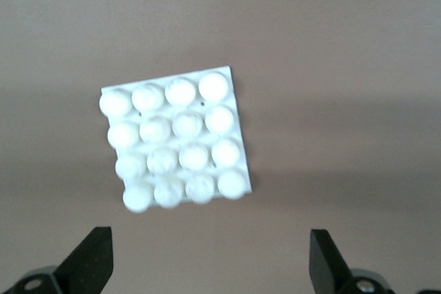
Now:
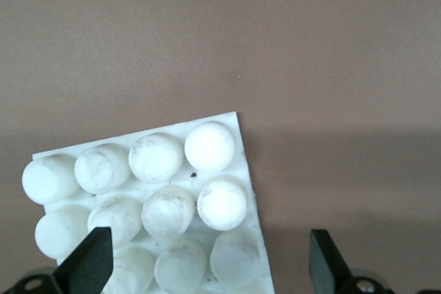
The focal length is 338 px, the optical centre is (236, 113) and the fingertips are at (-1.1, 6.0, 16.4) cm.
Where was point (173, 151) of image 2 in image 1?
[192, 89]
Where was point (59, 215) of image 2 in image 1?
[123, 124]
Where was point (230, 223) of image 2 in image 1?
[224, 130]
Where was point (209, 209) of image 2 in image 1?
[212, 121]
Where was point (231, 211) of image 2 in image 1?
[225, 123]
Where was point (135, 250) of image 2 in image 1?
[167, 148]
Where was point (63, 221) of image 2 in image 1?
[125, 128]
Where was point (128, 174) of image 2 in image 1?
[163, 102]
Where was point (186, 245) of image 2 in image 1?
[198, 144]
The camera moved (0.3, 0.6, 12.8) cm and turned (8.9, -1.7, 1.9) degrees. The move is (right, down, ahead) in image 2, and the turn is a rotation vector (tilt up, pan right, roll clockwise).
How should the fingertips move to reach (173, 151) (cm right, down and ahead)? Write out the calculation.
Same point in image 1: (192, 89)
Lens distortion: small
Corrected for the turn = (192, 89) rotated by (-8.9, 1.7, -1.9) degrees = (202, 143)
Parallax in x = 202 - 173 = 29 px
Pixels from centre = 202 - 236 = -34 px
Depth = (focal length · move right - pixels from centre · move ahead) / parallax = (338 · 0.3 - (-34) · 12.8) / 29 = (101.4 - (-435.2)) / 29 = 536.6 / 29 = 18.5 cm
Right of the camera = (x - centre x) · depth / focal length = (173 - 236) · 18.5 / 338 = -3.4 cm
Down from the camera = (y - centre y) · depth / focal length = (151 - 113) · 18.5 / 338 = 2.1 cm
Offset = (right, down, depth) - fingertips = (-3.4, 2.1, 18.5) - (-1.1, 6.0, 16.4) = (-2.3, -3.9, 2.1) cm
Between the fingers? no
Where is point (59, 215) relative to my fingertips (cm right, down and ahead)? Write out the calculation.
Same point in image 1: (123, 124)
Lens distortion: small
Corrected for the turn = (123, 124) rotated by (-8.9, 1.7, -1.9) degrees = (133, 181)
Parallax in x = 133 - 59 = 74 px
Pixels from centre = 133 - 236 = -103 px
Depth = (focal length · move right - pixels from centre · move ahead) / parallax = (338 · 0.3 - (-103) · 12.8) / 74 = (101.4 - (-1318.4)) / 74 = 1419.8 / 74 = 19.2 cm
Right of the camera = (x - centre x) · depth / focal length = (59 - 236) · 19.2 / 338 = -10.1 cm
Down from the camera = (y - centre y) · depth / focal length = (215 - 113) · 19.2 / 338 = 5.8 cm
Offset = (right, down, depth) - fingertips = (-10.1, 5.8, 19.2) - (-1.1, 6.0, 16.4) = (-9.0, -0.2, 2.8) cm
Between the fingers? no
